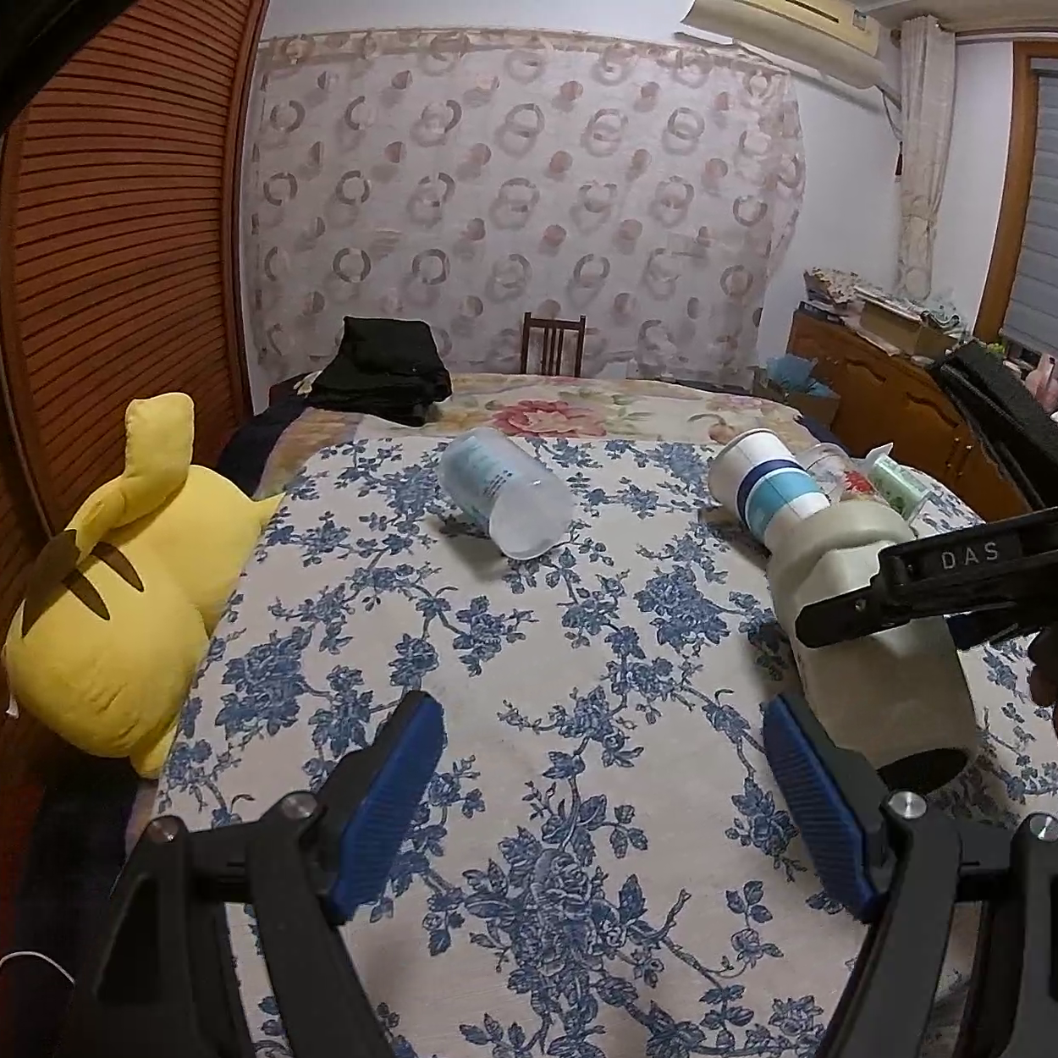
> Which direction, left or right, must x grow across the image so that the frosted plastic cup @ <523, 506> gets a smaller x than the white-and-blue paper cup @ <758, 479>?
Right
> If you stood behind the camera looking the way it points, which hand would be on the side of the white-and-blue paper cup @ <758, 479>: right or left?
Right
